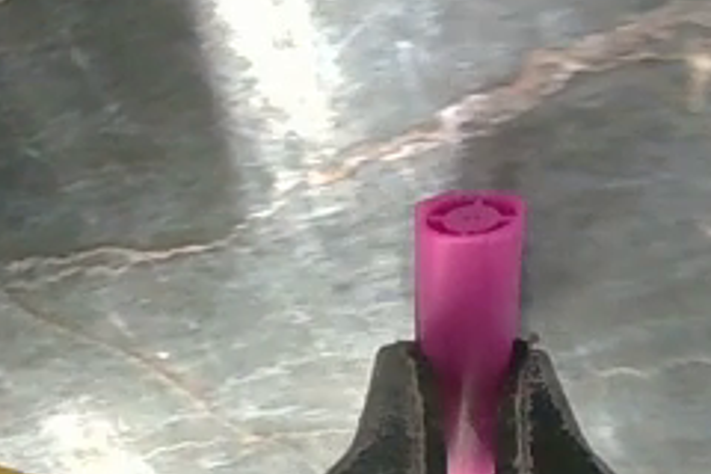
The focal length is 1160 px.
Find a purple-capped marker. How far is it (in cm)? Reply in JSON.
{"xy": [469, 235], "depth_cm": 12.9}
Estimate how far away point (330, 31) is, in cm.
13.6
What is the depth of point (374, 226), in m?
0.15
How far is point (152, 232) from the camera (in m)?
0.15
